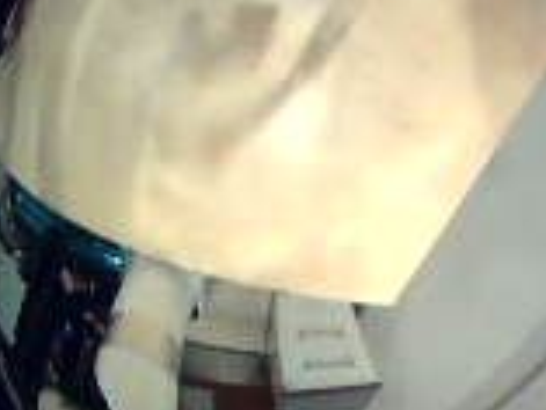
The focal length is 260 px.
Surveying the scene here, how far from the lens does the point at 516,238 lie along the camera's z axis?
0.510 metres

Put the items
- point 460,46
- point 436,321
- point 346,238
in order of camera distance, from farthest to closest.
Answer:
point 436,321
point 346,238
point 460,46

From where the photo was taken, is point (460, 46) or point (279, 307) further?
point (279, 307)

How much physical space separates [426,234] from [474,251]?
55.7 cm

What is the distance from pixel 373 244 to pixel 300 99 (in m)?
0.201

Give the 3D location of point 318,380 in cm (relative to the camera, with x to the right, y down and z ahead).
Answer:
(9.8, 66.4, 93.1)

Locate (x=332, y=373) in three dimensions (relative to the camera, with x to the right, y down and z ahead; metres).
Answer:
(0.159, 0.661, 0.953)

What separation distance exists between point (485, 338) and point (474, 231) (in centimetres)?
36.7

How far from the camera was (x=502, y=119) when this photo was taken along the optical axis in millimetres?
226

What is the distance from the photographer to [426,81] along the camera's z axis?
0.223m

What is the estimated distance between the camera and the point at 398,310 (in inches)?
39.83

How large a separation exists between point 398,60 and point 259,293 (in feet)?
4.410

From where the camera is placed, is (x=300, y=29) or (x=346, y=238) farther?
(x=346, y=238)

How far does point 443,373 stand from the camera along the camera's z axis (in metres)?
0.691

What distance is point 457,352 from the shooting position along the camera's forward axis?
650mm

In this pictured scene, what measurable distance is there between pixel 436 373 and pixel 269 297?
2.944 ft

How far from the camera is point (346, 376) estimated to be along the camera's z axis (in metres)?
0.937

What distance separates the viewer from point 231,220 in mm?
316

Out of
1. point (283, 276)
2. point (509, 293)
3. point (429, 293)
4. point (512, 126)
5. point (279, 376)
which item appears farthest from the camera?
point (279, 376)

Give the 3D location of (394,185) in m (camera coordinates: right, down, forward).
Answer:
(0.136, -0.022, 0.284)

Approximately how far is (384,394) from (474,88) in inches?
51.28

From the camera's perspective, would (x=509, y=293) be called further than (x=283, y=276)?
Yes

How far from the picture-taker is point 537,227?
444mm
